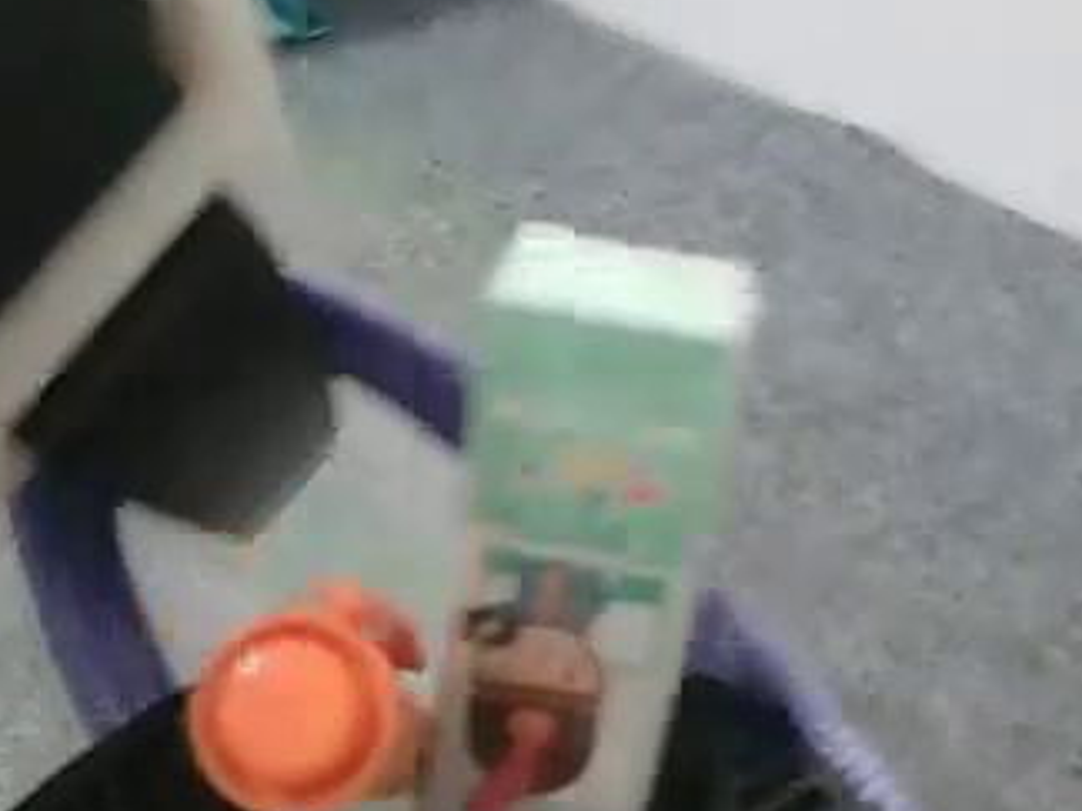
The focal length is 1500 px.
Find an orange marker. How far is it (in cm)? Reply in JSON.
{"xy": [305, 725], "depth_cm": 10.5}
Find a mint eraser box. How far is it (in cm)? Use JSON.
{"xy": [609, 345], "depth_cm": 10.0}
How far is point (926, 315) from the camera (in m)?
0.439
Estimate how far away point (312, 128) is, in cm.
51.1
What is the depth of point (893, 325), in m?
0.435
